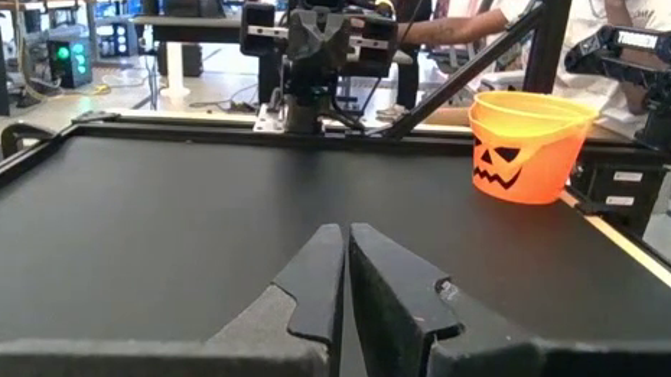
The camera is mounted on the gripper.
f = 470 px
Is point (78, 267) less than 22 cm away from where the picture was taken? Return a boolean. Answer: false
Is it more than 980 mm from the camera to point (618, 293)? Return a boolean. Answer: false
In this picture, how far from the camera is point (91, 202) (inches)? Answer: Its depth is about 20.1 in.
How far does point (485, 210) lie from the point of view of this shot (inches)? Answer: I'd say 22.8 in.
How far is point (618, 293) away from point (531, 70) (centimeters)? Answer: Roughly 41.6 cm in a straight line.
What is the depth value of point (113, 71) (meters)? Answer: Looks like 5.390 m.
